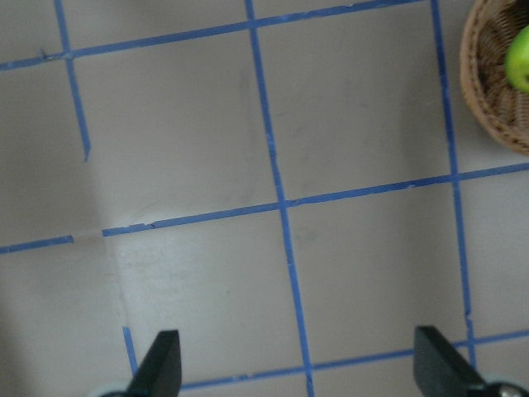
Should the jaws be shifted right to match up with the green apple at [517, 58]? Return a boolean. True
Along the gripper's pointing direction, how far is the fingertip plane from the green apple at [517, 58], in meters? 0.30 m.
